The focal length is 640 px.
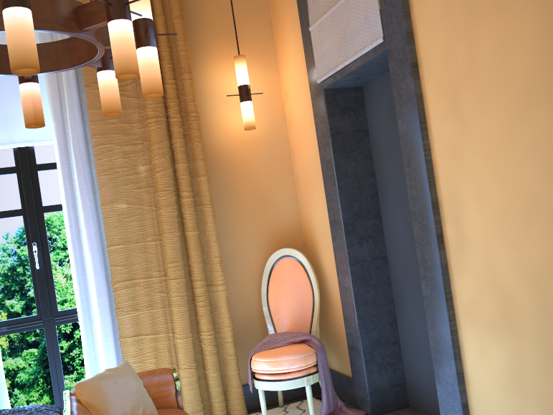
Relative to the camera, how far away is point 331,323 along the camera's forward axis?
4633 millimetres

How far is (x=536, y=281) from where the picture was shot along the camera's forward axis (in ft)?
8.35

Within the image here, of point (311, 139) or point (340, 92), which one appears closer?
point (340, 92)

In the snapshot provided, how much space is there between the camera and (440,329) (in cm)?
319

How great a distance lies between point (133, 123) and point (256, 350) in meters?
1.76

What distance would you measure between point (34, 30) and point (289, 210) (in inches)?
112

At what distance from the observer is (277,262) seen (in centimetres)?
467

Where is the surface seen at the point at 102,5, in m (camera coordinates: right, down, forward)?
(-0.63, -0.74, 2.35)

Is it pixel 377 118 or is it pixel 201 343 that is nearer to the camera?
pixel 377 118

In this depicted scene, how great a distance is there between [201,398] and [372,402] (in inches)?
46.8

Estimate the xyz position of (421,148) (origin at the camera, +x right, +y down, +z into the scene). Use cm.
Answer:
(72, -29, 315)

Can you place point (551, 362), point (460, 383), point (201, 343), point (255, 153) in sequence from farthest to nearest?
point (255, 153) > point (201, 343) > point (460, 383) > point (551, 362)

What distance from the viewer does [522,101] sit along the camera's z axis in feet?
8.18

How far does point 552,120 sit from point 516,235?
1.70 ft

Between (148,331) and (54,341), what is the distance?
28.6 inches

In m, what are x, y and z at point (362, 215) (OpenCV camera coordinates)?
(0.57, 0.05, 4.18)

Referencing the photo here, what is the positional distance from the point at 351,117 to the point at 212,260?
1.38 meters

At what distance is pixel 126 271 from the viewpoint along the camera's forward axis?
14.2 ft

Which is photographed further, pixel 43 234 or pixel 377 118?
pixel 43 234

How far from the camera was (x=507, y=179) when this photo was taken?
2.63 meters

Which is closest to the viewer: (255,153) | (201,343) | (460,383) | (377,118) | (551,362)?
(551,362)

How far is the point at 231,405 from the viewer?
4431mm

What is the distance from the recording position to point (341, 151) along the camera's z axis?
416 centimetres
